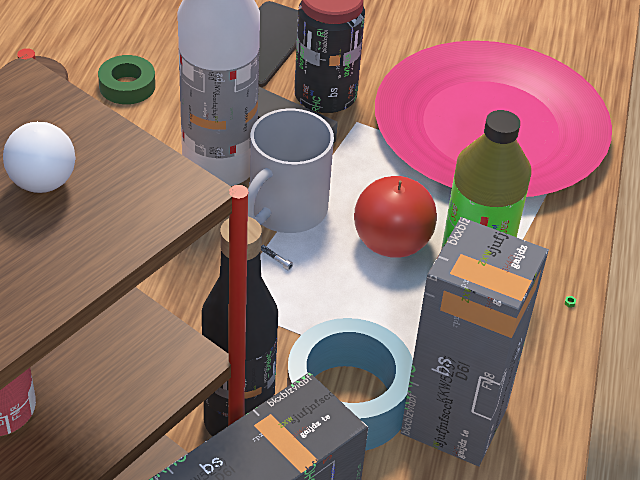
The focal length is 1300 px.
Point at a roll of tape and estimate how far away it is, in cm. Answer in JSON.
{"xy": [126, 89], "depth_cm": 137.7}
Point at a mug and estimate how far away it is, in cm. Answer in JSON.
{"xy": [290, 184], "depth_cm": 122.2}
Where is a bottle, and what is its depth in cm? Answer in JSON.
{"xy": [491, 178], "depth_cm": 114.2}
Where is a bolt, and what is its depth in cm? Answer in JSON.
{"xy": [278, 258], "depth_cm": 123.6}
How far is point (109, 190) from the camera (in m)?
0.802
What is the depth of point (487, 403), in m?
1.032
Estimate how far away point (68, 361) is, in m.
0.920
